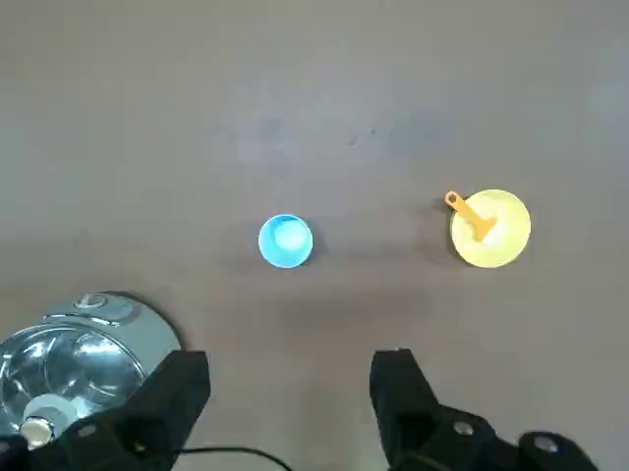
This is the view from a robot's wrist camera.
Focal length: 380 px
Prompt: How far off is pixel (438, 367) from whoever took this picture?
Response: About 653 millimetres.

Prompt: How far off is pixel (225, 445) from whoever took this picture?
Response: About 682 millimetres.

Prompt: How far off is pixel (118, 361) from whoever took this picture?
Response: About 522 millimetres.

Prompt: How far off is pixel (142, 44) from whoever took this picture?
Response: About 577 millimetres.

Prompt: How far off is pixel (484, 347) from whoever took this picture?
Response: About 646 millimetres.

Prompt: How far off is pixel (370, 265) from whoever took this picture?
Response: About 626 millimetres.

